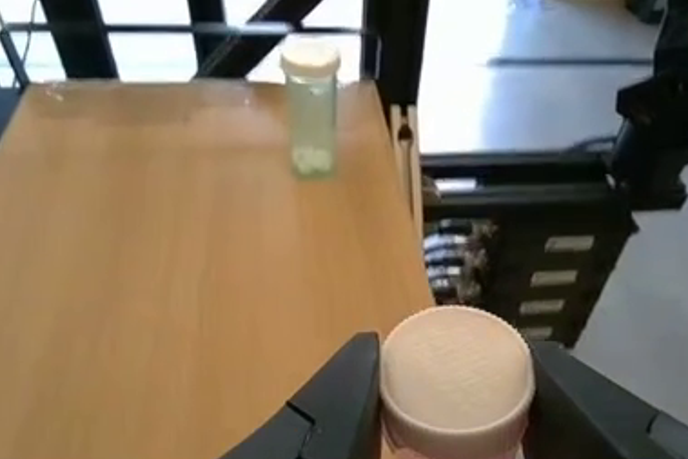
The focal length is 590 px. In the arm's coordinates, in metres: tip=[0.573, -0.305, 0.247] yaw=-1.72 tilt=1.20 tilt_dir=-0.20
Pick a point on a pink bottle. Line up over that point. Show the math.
Pink bottle: at (458, 361)
Where the gripper would land: (459, 369)
Offset right in the picture ≈ -0.002 m
Offset up in the picture ≈ -0.003 m
Picture right, in the arm's axes = (cos(yaw), sin(yaw)) = (cos(-1.72), sin(-1.72)) = (-0.149, -0.989)
Picture up, in the arm's axes = (-sin(yaw), cos(yaw)) = (0.989, -0.149)
Move = offset right · picture right + offset up · picture up = -0.002 · (-0.149, -0.989) + (-0.003) · (0.989, -0.149) = (-0.003, 0.002) m
New position = tip + move = (0.573, -0.305) + (-0.003, 0.002) = (0.570, -0.303) m
Distance to move = √((-0.003)² + 0.002²) = 0.004 m
Lined up to begin with (within 0.02 m)? 0.004 < 0.02, so yes
